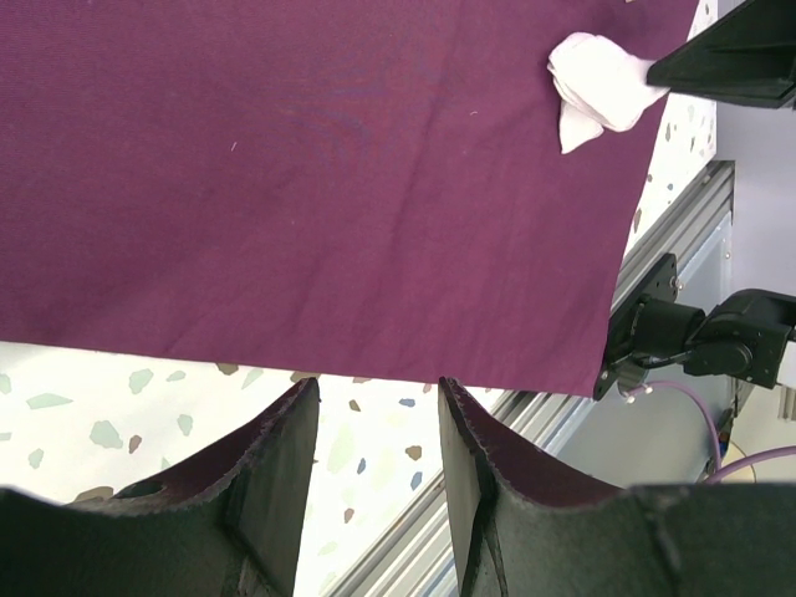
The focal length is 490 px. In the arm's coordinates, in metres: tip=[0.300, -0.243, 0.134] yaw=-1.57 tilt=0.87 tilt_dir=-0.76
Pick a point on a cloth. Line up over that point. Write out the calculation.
Cloth: at (603, 90)
Where the gripper would land: (233, 303)
Gap right in the image ~ 0.252 m
Gap up in the image ~ 0.121 m
Image right, in the arm's axes = (cos(yaw), sin(yaw)) = (cos(-1.57), sin(-1.57)) = (0.001, -1.000)
Image up, in the arm's axes = (-sin(yaw), cos(yaw)) = (1.000, 0.001)
Move = gap right * image right + gap up * image up = 0.252 * (0.001, -1.000) + 0.121 * (1.000, 0.001) = (0.121, -0.252) m
Goal = tip + move = (0.300, -0.243) + (0.121, -0.252) = (0.421, -0.495) m
Distance to move = sqrt(0.121**2 + (-0.252)**2) = 0.280 m
Lined up to begin with (within 0.02 m)? 0.280 >= 0.02, so no
